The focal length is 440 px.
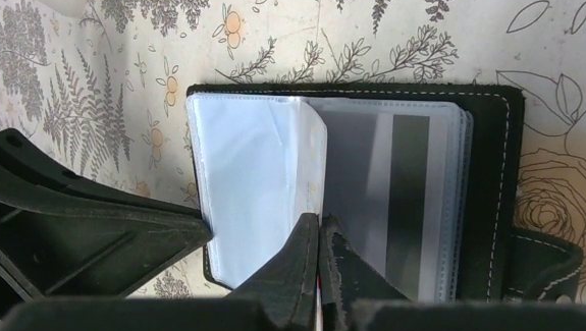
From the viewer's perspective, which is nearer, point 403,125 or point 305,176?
point 403,125

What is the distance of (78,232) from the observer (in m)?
0.210

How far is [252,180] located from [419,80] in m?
0.089

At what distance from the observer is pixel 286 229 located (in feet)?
0.631

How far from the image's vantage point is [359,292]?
0.265 ft

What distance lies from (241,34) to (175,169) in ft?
0.304

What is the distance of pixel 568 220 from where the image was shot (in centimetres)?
11.8

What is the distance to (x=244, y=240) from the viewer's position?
0.212 metres

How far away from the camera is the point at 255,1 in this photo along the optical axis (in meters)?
0.193

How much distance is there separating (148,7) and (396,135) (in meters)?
0.177

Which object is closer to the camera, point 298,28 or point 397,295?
point 397,295

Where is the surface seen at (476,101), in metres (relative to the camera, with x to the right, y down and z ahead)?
(0.054, -0.019, 0.127)

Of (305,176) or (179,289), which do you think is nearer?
(305,176)

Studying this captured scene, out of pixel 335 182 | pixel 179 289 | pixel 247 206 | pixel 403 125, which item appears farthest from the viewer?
pixel 179 289

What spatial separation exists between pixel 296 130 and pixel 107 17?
0.183 meters

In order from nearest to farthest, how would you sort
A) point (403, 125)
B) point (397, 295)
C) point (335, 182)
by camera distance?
point (397, 295) → point (403, 125) → point (335, 182)

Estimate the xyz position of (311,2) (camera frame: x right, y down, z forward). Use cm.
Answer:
(0.7, -6.3, 17.1)

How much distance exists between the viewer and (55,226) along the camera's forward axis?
20.8 centimetres

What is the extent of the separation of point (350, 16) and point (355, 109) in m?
0.035

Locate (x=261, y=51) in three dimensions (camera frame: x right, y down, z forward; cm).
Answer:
(-1.3, -5.0, 19.4)

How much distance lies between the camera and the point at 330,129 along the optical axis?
164mm

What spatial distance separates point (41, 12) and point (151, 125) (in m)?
0.181

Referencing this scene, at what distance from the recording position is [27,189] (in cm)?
20.7
